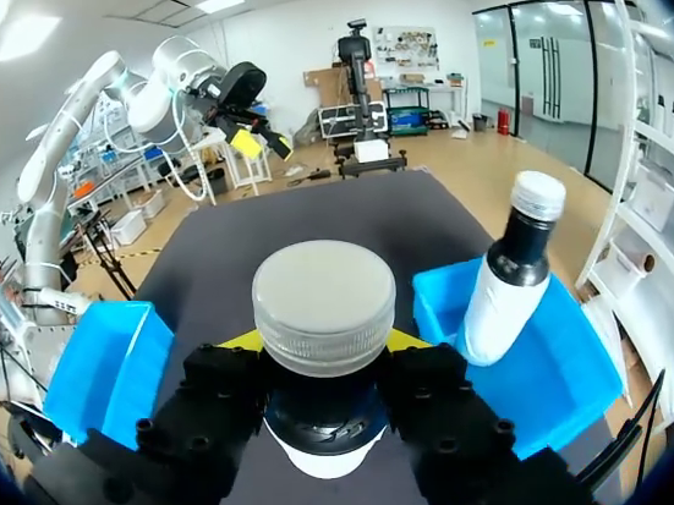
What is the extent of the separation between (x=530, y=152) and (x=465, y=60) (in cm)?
217.9

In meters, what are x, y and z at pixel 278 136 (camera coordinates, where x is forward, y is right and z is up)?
(0.388, -0.097, 0.190)

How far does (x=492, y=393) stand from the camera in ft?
0.670

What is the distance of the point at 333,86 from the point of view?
3271 millimetres

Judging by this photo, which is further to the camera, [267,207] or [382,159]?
[382,159]

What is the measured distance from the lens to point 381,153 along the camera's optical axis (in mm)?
2338

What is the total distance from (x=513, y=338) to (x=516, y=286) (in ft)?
0.273

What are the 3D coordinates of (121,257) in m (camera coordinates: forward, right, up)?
(1.935, -2.155, -0.095)

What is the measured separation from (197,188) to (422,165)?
2500 millimetres

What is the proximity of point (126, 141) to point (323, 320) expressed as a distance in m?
5.187

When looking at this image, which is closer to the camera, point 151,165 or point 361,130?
point 361,130

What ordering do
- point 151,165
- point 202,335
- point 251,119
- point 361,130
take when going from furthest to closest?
point 151,165
point 361,130
point 251,119
point 202,335

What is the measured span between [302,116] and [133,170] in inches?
120.81

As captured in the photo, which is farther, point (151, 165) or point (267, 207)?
point (151, 165)

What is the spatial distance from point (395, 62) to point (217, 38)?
295.0 cm

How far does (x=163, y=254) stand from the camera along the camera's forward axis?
49.8 centimetres

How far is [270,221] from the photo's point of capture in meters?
0.539

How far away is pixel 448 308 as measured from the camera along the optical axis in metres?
0.299

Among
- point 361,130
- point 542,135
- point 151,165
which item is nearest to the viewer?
point 361,130

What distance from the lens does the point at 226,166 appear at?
3.126 meters

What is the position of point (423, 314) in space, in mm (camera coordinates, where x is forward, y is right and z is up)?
(247, 87, -64)

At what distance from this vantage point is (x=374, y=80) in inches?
111.50

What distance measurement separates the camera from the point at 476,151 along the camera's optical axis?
106.16 inches
